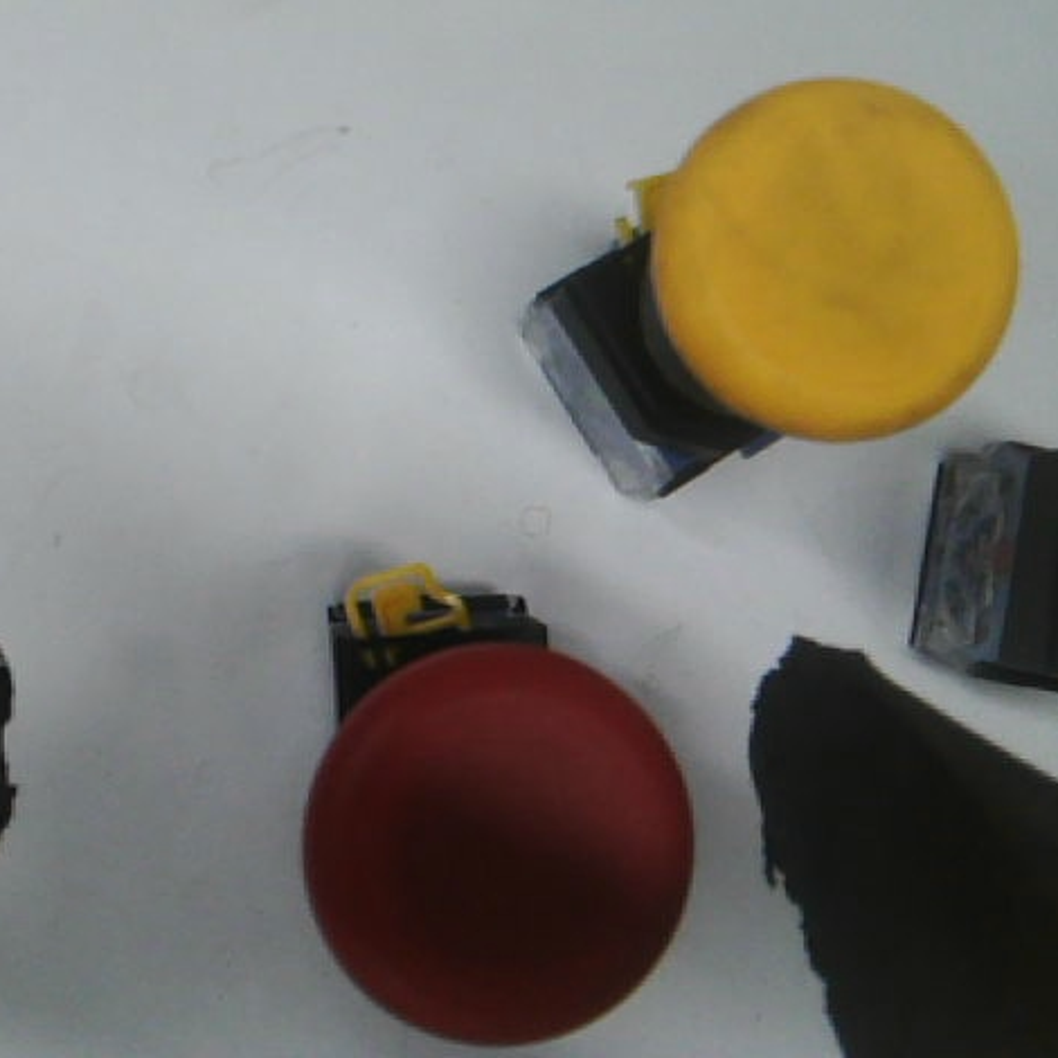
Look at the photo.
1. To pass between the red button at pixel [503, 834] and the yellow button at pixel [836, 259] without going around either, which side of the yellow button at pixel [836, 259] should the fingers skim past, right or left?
Left.
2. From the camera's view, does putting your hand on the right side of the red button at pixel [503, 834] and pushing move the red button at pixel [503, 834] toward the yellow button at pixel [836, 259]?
No.
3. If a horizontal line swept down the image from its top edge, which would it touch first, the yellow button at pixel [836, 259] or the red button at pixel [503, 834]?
The yellow button.
